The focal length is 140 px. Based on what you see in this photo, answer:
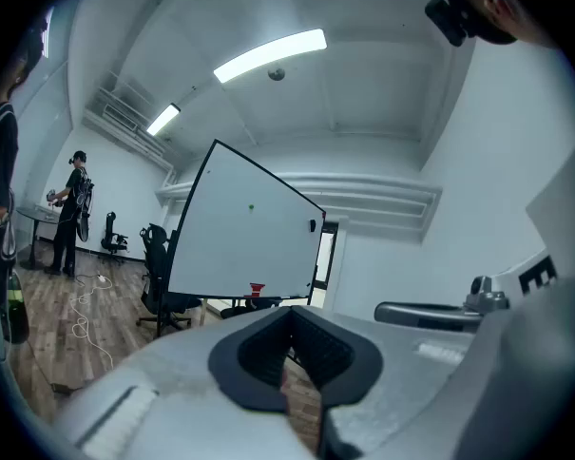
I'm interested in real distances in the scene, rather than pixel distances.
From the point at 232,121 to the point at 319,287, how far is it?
317.3 cm

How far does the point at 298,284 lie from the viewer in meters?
1.282

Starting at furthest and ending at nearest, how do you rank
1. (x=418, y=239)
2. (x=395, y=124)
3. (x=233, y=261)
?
(x=395, y=124)
(x=418, y=239)
(x=233, y=261)

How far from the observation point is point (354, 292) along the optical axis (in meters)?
1.551

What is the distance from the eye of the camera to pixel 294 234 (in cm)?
123.4

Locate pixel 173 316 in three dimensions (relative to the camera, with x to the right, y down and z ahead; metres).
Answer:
(-1.263, 0.965, 1.186)

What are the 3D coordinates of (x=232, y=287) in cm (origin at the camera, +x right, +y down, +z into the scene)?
(-35.0, 36.6, 84.0)

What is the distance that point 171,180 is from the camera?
3.229 m

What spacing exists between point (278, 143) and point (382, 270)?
2.556m

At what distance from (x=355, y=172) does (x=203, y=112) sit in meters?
2.869

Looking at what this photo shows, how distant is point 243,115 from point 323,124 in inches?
54.30

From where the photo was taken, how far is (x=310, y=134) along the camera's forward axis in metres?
2.192

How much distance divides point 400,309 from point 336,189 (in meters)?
1.633

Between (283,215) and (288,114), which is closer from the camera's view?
(283,215)

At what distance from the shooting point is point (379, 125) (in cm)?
172.8

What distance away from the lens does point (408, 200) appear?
1.388m

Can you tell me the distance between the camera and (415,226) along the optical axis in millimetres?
1464

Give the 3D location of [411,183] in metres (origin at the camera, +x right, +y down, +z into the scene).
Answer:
(1.260, -0.474, 1.167)

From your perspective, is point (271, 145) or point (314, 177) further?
point (271, 145)

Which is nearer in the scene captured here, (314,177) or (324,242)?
(314,177)

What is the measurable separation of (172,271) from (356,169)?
7.234ft

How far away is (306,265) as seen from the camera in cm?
136.2

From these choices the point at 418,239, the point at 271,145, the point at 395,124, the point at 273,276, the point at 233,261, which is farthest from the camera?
the point at 271,145
